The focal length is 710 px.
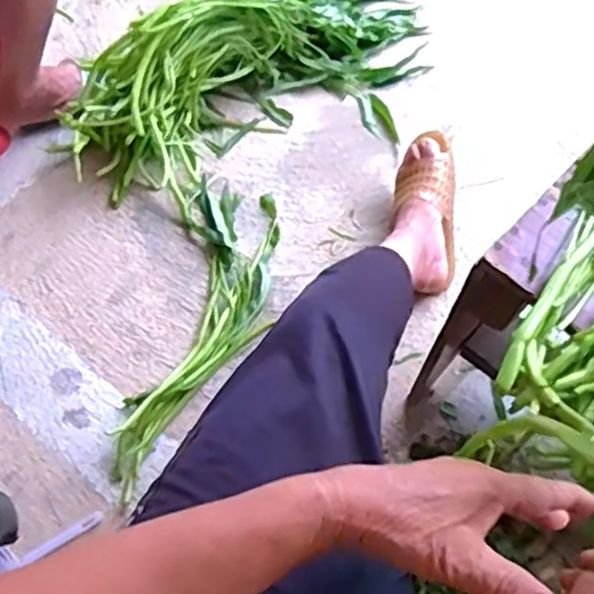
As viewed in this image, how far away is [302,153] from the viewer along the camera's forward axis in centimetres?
111.5

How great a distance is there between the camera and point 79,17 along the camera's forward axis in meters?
1.25

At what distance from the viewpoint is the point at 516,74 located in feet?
3.94

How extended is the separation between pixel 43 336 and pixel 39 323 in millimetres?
21

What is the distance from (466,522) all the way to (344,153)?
0.84 m

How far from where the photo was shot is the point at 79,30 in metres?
1.24

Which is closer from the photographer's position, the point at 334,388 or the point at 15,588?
the point at 15,588

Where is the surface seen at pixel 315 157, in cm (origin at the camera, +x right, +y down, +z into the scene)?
(2.6, -21.3, 111.2)

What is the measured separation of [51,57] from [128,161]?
0.30 m

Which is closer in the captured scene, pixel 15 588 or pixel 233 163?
pixel 15 588

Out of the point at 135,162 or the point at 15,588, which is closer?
the point at 15,588

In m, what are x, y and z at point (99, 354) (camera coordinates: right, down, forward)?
(-0.274, 0.080, 0.959)

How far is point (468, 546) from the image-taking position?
0.34m

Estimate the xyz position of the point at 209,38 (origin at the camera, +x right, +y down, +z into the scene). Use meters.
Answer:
(-0.131, -0.377, 1.065)

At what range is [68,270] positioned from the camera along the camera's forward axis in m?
1.01

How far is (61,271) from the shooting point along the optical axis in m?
1.01

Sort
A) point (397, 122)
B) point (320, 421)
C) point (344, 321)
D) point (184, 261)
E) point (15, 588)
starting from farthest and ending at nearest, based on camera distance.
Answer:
point (397, 122), point (184, 261), point (344, 321), point (320, 421), point (15, 588)

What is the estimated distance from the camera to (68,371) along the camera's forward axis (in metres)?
0.94

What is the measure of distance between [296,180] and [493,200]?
0.29 metres

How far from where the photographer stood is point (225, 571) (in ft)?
1.11

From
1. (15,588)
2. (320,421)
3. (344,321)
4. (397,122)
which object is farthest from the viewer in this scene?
(397,122)

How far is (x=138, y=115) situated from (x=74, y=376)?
37.7 cm

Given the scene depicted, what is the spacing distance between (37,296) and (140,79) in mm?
337
